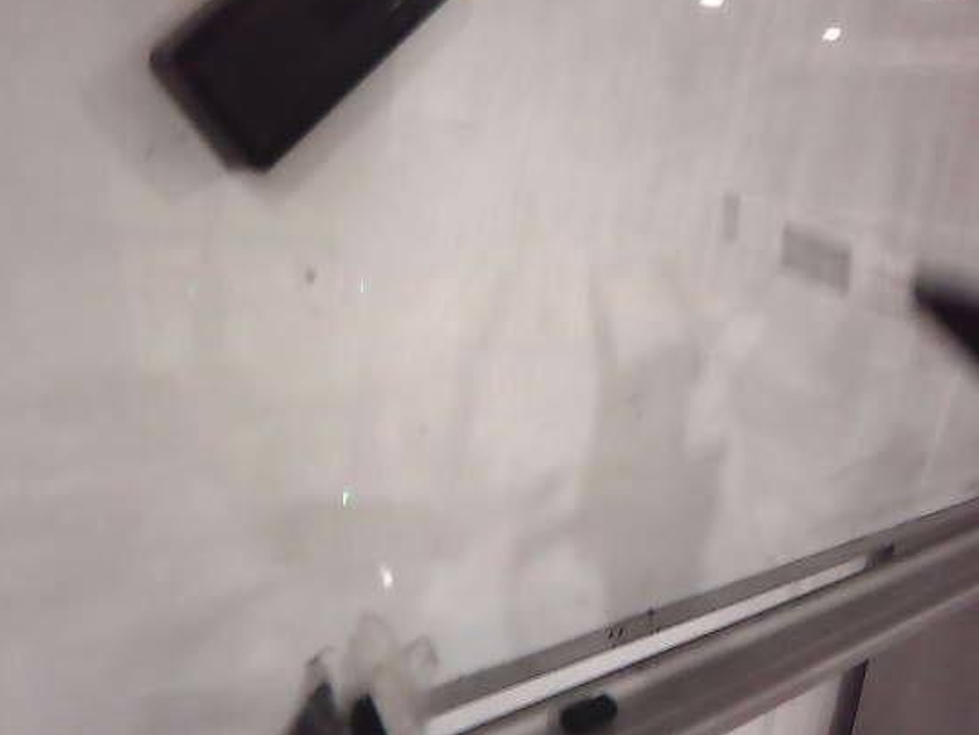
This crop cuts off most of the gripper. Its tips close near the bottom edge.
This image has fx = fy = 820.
Check whether the whiteboard @ [551, 351] lies right of the TCP.
yes
How much approach distance remains between the fingertips and the whiteboard @ [551, 351] in cm? Tell me briefly.
About 32 cm, forward only.
